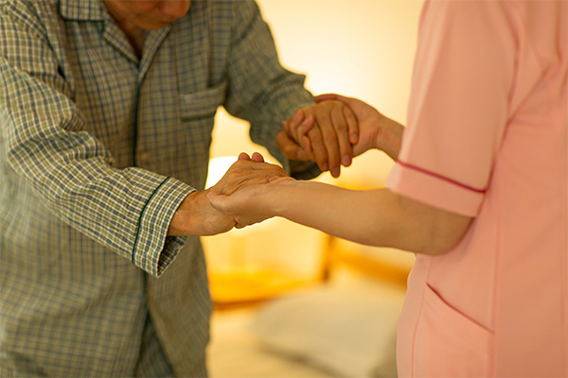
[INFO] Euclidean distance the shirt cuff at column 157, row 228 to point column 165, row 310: 0.339 metres
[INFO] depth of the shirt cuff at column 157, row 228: 1.175 metres
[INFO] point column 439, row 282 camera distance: 1.006 metres
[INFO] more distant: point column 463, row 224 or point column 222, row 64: point column 222, row 64
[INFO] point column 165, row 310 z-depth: 1.482 metres
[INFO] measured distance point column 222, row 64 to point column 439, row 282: 0.641 metres
